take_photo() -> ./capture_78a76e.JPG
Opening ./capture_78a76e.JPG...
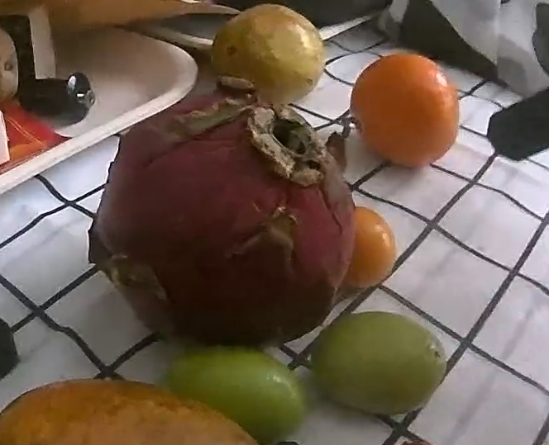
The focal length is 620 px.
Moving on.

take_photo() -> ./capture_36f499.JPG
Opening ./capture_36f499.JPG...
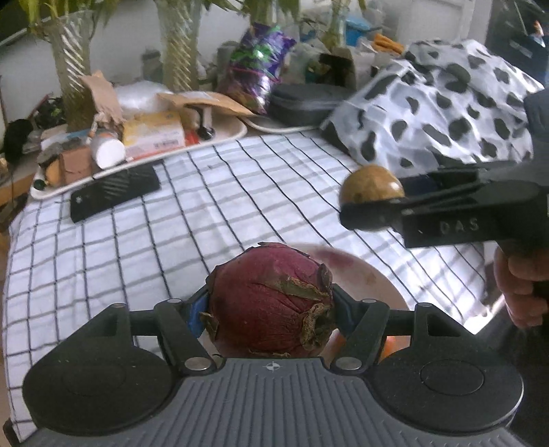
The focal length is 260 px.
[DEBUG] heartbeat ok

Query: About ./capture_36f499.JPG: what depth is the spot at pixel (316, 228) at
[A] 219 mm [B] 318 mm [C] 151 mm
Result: [B]
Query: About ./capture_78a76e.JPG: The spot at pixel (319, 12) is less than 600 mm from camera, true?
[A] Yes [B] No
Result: [A]
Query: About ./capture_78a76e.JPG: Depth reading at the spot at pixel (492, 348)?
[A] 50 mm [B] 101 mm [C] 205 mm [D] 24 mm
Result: [C]
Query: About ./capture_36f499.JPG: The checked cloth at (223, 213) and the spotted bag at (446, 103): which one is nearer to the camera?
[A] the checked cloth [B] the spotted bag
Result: [A]
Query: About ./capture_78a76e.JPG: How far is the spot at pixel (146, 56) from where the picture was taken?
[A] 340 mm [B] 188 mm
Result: [A]
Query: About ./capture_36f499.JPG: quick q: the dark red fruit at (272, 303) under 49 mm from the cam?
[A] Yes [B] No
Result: [B]
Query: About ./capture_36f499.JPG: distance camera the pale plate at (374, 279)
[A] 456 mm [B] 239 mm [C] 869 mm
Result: [B]
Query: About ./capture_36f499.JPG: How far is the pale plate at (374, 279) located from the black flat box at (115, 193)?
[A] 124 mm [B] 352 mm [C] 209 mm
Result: [B]
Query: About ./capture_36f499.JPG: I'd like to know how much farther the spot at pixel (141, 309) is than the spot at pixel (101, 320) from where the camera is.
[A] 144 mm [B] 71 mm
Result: [A]
